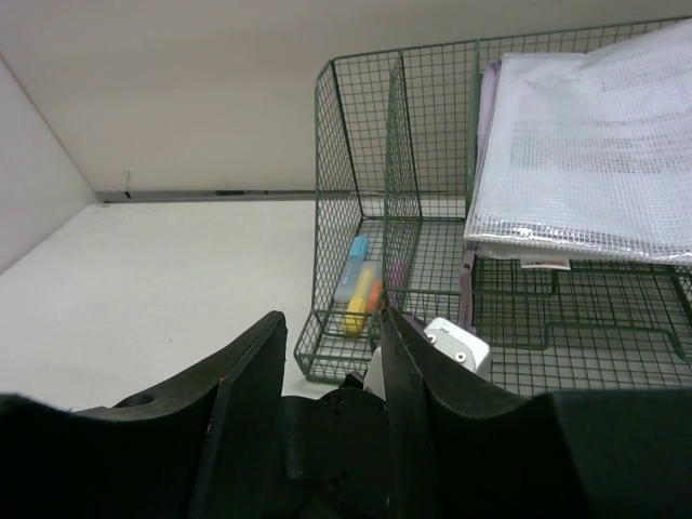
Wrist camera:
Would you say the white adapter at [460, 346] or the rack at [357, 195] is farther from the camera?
My answer is the rack.
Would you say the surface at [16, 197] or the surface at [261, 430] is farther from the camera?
My answer is the surface at [16, 197].
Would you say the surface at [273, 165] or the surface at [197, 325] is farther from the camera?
My answer is the surface at [273, 165].
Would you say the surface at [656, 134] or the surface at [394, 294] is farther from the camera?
My answer is the surface at [394, 294].
